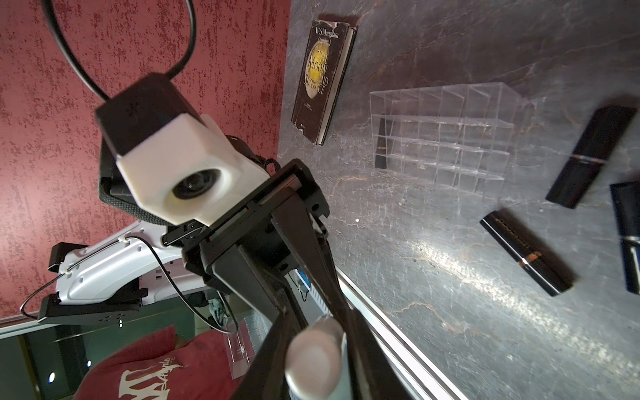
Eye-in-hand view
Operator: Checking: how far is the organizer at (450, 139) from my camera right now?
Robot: The camera is 10.9 inches from the organizer at (450, 139).
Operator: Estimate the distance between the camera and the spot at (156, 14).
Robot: 20.6 inches.
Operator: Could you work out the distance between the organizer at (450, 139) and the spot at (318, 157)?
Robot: Around 11.7 inches.
